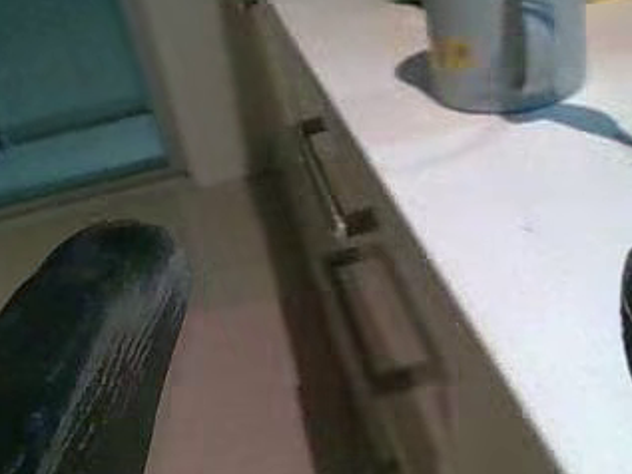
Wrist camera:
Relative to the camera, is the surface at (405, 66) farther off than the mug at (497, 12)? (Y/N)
Y

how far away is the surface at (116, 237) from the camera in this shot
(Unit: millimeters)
90 mm

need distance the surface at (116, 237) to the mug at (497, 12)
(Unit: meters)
0.310 m

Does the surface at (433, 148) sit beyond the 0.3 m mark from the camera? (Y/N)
Y

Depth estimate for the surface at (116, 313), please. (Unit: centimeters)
7.8 cm

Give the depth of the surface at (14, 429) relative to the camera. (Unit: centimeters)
6.3 cm

